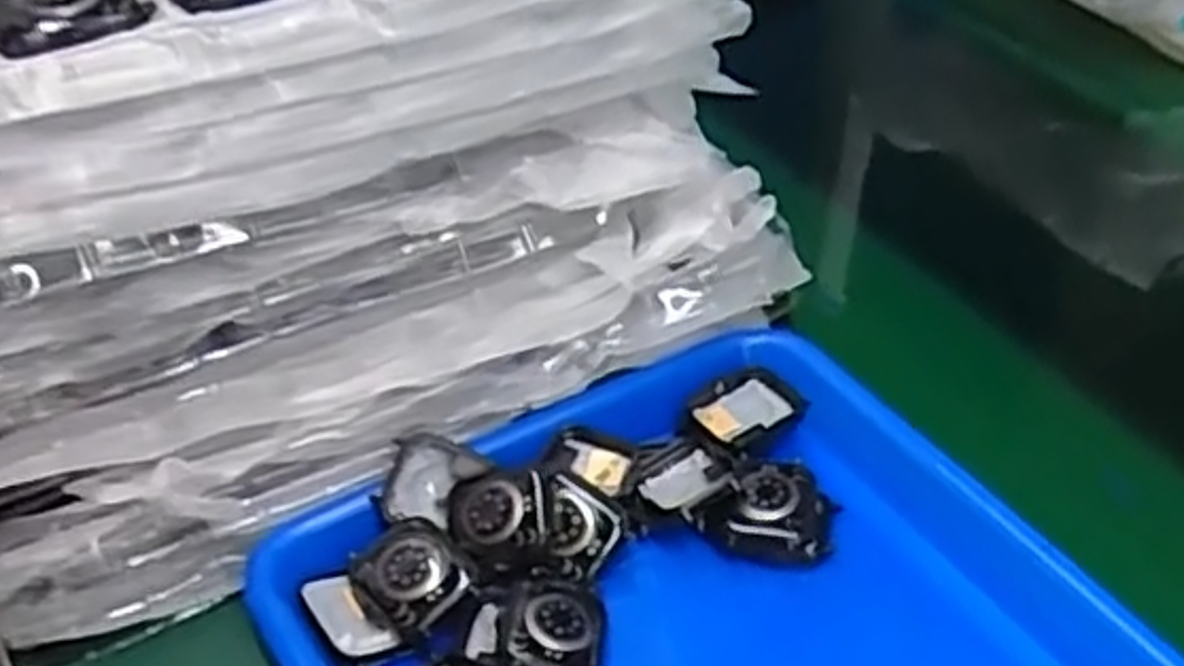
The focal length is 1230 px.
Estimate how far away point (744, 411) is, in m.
0.517
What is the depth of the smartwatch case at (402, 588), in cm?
44.7
